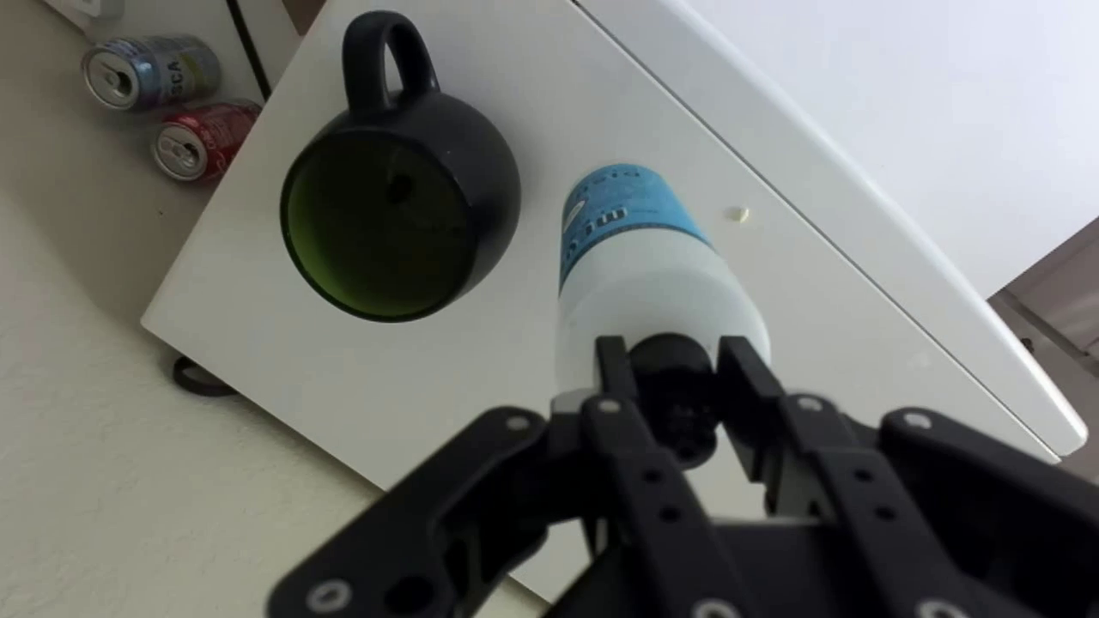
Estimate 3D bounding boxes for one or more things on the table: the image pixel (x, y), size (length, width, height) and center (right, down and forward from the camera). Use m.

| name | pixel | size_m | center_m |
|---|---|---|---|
| black mug | [409, 197] | [0.112, 0.096, 0.104] | [-0.073, -0.068, 0.314] |

